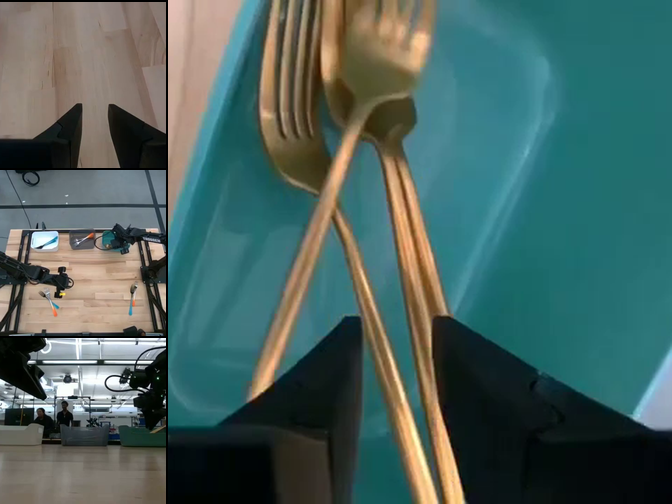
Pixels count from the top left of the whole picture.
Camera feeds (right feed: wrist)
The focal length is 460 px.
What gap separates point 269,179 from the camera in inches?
5.73

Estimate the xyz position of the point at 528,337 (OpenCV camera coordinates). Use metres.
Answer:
(0.040, 0.033, 0.179)

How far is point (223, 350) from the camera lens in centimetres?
15.5

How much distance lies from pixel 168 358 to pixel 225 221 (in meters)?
0.052

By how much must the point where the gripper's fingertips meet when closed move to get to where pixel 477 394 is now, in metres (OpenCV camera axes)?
(0.014, 0.006, -0.028)

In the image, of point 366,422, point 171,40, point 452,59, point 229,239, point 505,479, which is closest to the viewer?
point 505,479

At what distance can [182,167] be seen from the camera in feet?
0.437

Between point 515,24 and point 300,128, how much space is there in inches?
3.60

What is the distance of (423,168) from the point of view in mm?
173

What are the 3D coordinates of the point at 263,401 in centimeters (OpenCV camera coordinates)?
(-2.2, 2.1, 6.3)

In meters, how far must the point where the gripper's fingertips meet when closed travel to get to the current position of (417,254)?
0.032

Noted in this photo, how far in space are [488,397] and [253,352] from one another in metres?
0.112

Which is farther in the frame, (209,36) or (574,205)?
(574,205)

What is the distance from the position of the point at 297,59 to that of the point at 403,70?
2.9 centimetres

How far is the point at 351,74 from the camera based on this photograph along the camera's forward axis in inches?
4.85

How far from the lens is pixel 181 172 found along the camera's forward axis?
0.133 meters

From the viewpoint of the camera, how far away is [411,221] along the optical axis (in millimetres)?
135

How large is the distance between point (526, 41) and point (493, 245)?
79 mm

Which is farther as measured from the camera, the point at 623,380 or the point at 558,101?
the point at 558,101

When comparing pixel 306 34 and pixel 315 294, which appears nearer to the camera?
pixel 306 34

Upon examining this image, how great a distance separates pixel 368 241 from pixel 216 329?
0.207 feet

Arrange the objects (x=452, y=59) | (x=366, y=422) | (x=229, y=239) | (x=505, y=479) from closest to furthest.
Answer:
(x=505, y=479) < (x=229, y=239) < (x=452, y=59) < (x=366, y=422)

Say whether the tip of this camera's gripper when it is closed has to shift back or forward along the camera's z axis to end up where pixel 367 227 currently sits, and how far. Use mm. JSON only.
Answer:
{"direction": "forward", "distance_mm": 57}

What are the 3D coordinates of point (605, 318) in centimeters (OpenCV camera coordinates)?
(6.1, 2.2, 16.1)

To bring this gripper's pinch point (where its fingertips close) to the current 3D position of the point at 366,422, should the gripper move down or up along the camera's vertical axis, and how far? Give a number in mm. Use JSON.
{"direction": "down", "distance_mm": 53}

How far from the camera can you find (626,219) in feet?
0.527

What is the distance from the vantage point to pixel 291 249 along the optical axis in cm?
15.6
